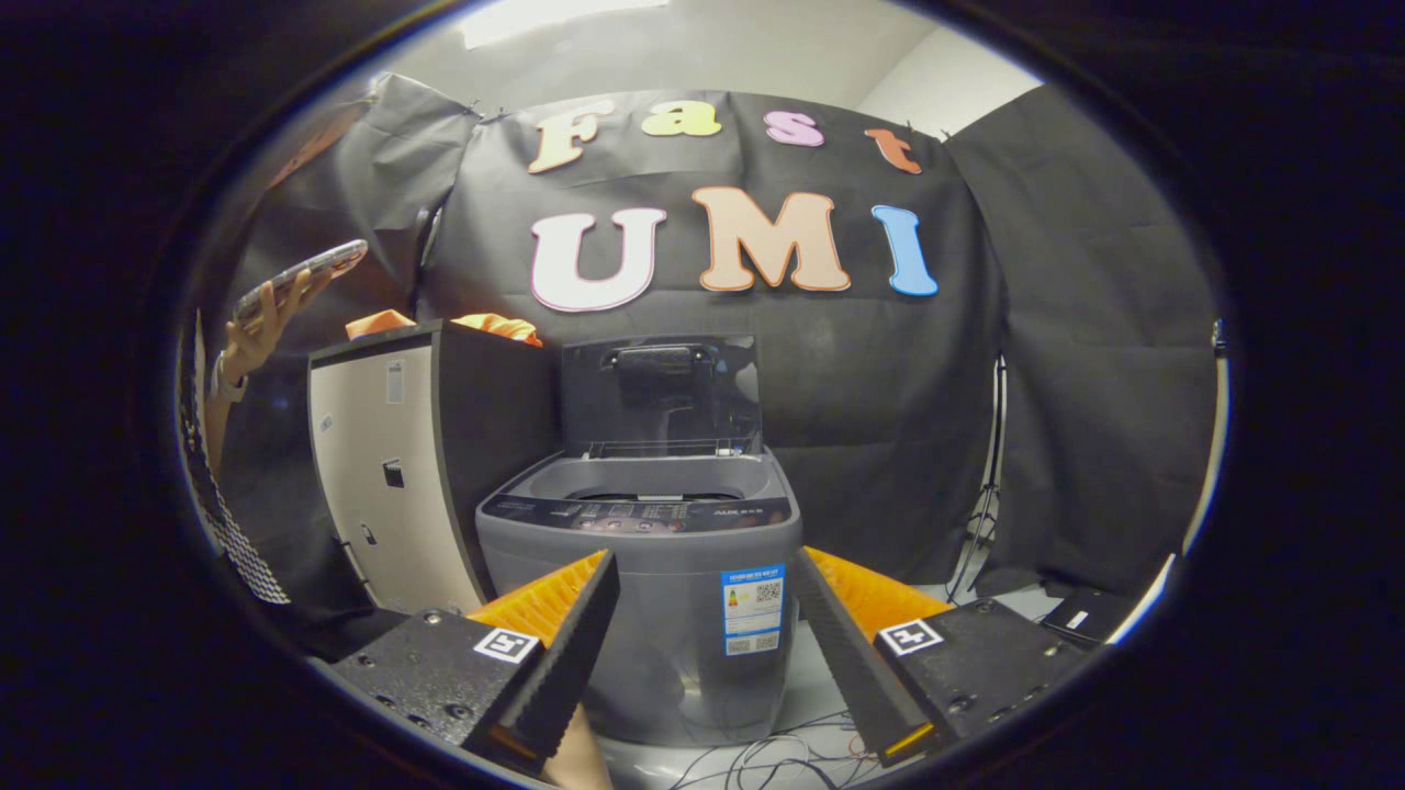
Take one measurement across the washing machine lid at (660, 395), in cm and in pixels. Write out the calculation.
Physical span: about 38.9 cm
Opposite edges: (562, 397), (759, 394)
Apparent span = sqrt((759 - 562)^2 + (397 - 394)^2) = 197 px
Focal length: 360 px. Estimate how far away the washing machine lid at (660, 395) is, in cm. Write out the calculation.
Depth = focal length * physical span / apparent span = 360 * 38.9 / 197 = 71.1 cm
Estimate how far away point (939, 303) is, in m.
0.773
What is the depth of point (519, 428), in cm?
53.2
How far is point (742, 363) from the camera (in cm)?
70.1
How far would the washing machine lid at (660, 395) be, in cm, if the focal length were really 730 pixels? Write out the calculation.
Depth = focal length * physical span / apparent span = 730 * 38.9 / 197 = 144.1 cm
